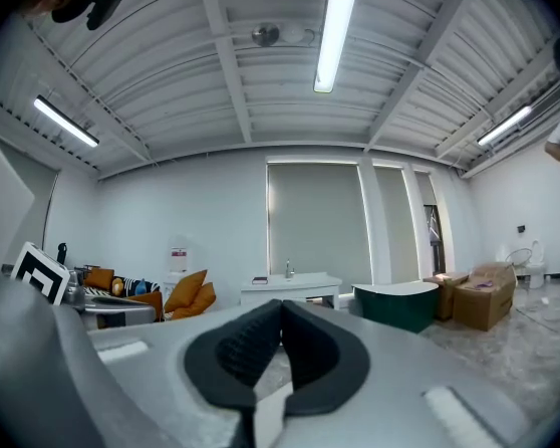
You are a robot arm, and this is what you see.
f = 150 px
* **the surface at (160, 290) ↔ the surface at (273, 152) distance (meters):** 2.63
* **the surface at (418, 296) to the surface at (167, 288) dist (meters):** 2.84
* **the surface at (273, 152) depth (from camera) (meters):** 2.13
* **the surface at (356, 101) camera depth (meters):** 1.42
